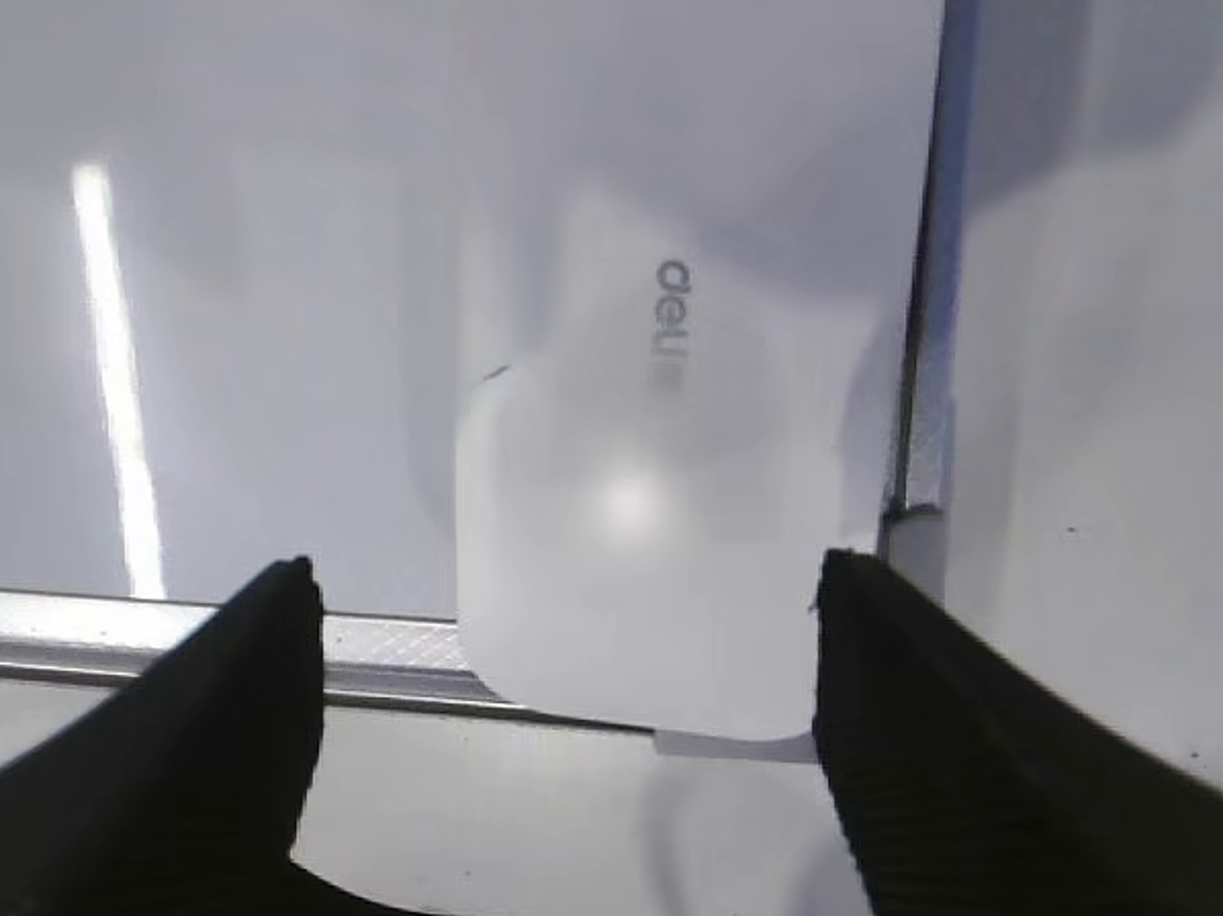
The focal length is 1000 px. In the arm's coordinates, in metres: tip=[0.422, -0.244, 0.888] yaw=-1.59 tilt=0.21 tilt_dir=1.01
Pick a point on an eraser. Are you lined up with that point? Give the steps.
Eraser: pixel (659, 485)
Going straight down, the gripper lands at: (595, 516)
Error right in the image ≈ 0.009 m
Error up in the image ≈ 0.006 m
Image right, in the arm's axes = (cos(yaw), sin(yaw)) = (cos(-1.59), sin(-1.59)) = (-0.019, -1.000)
Image up, in the arm's axes = (-sin(yaw), cos(yaw)) = (1.000, -0.019)
Move = error right × image right + error up × image up = 0.009 × (-0.019, -1.000) + 0.006 × (1.000, -0.019) = (0.006, -0.009) m
Target = tip + move = (0.422, -0.244) + (0.006, -0.009) = (0.428, -0.253) m
Length of the move = √(0.006² + (-0.009)²) = 0.011 m
Lined up (within 0.02 m)? 0.011 < 0.02, so yes
